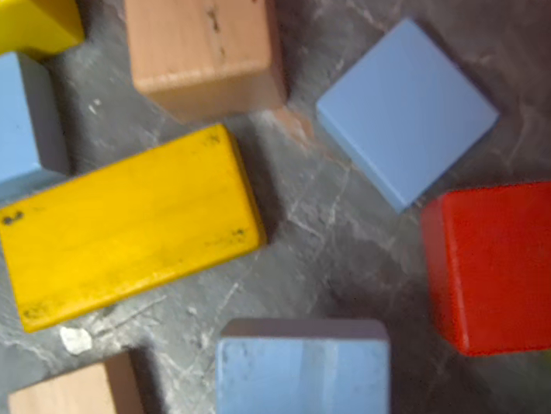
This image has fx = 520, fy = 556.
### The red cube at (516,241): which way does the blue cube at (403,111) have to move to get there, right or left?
right

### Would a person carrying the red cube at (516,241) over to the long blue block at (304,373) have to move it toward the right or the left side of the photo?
left

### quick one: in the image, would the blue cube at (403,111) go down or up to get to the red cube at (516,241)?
down

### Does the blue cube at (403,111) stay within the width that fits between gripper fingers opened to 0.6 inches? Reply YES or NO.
NO

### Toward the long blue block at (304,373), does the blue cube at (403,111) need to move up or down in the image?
down

